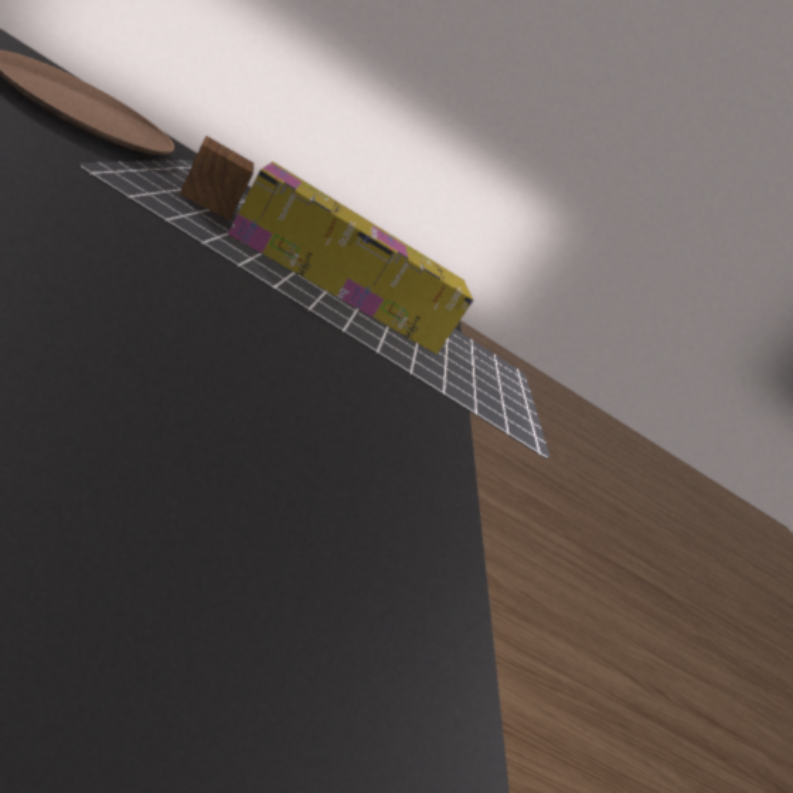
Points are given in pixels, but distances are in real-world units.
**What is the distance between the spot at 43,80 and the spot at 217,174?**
22.1 centimeters

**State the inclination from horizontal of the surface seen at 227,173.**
90°

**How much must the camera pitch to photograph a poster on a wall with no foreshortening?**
21°

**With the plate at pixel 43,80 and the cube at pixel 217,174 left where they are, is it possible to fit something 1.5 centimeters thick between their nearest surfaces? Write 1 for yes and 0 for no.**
1

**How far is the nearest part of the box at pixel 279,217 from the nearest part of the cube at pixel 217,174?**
0.8 centimeters

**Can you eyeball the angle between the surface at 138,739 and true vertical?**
90°

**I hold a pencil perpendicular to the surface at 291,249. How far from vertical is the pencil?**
90°

